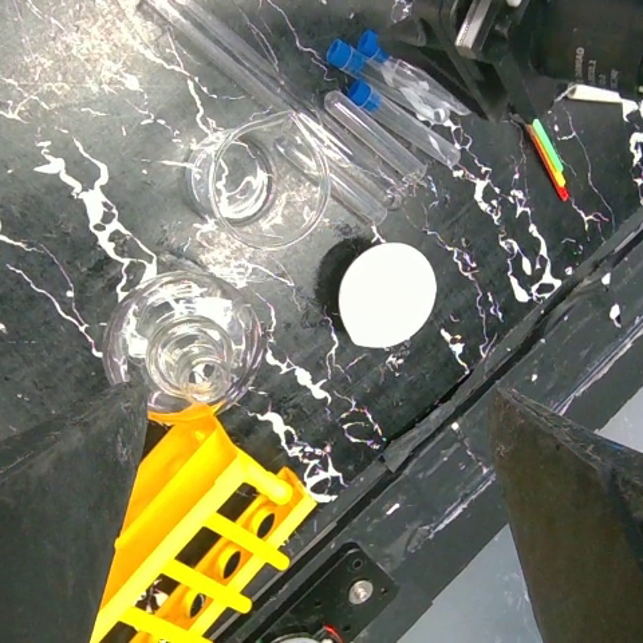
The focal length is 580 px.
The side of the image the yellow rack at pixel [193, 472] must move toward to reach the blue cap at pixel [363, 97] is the right.
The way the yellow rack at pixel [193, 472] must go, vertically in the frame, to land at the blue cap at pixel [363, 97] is up.
